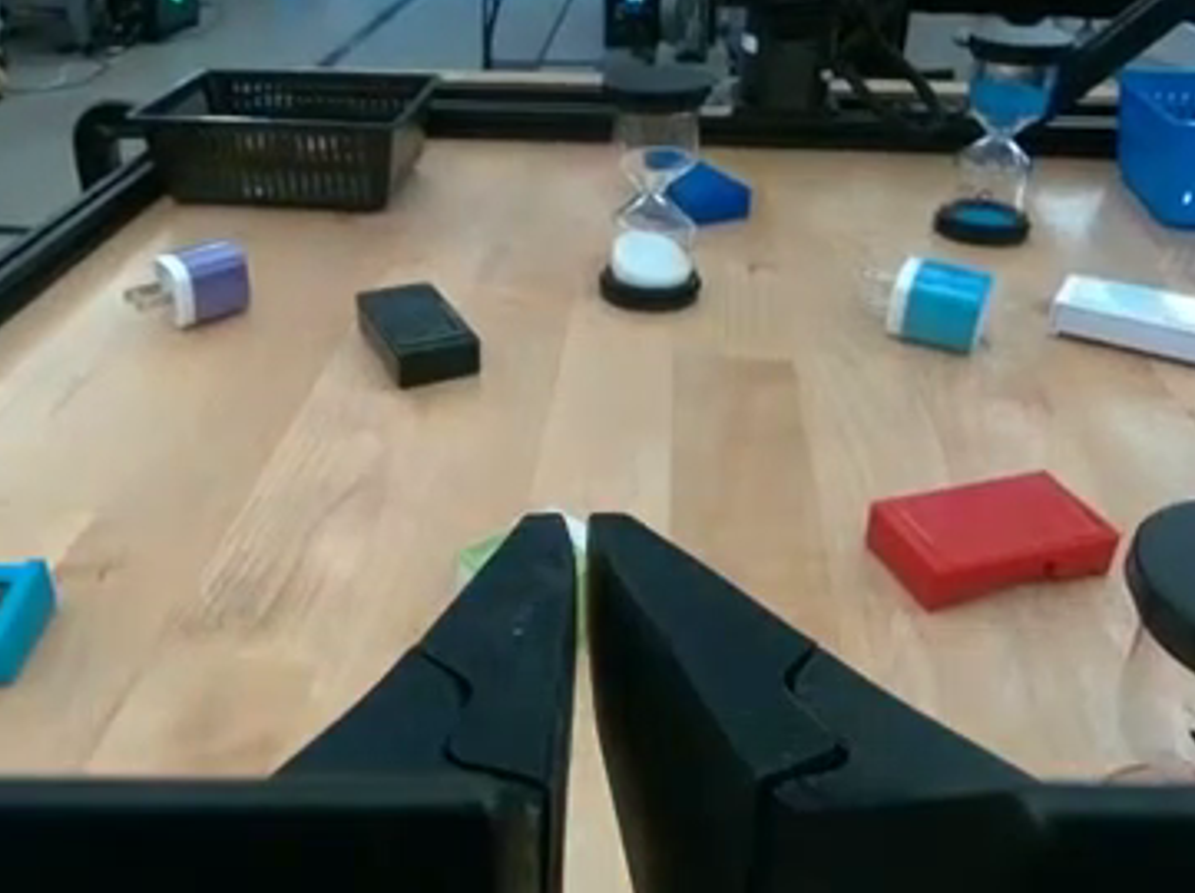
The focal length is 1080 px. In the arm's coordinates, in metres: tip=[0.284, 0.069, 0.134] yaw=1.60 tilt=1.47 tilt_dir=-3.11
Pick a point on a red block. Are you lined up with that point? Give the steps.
Red block: at (978, 537)
Going straight down, the gripper lands: below the image
Error right in the image ≈ 0.131 m
Error up in the image ≈ 0.166 m
Image right, in the arm's axes = (cos(yaw), sin(yaw)) = (cos(1.60), sin(1.60)) = (-0.029, 1.000)
Image up, in the arm's axes = (-sin(yaw), cos(yaw)) = (-1.000, -0.029)
Move = error right × image right + error up × image up = 0.131 × (-0.029, 1.000) + 0.166 × (-1.000, -0.029) = (-0.170, 0.126) m
Target = tip + move = (0.284, 0.069) + (-0.170, 0.126) = (0.114, 0.195) m
Distance to move = √((-0.170)² + 0.126²) = 0.212 m
Lined up (within 0.02 m)? 0.212 ≥ 0.02, so no
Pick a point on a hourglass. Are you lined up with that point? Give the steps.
Hourglass: at (647, 279)
Going straight down, the gripper lands: below the image
Error right in the image ≈ 0.062 m
Error up in the image ≈ 0.355 m
Image right, in the arm's axes = (cos(yaw), sin(yaw)) = (cos(1.60), sin(1.60)) = (-0.029, 1.000)
Image up, in the arm's axes = (-sin(yaw), cos(yaw)) = (-1.000, -0.029)
Move = error right × image right + error up × image up = 0.062 × (-0.029, 1.000) + 0.355 × (-1.000, -0.029) = (-0.357, 0.052) m
Target = tip + move = (0.284, 0.069) + (-0.357, 0.052) = (-0.073, 0.121) m
Distance to move = √((-0.357)² + 0.052²) = 0.361 m
Lined up (within 0.02 m)? 0.361 ≥ 0.02, so no
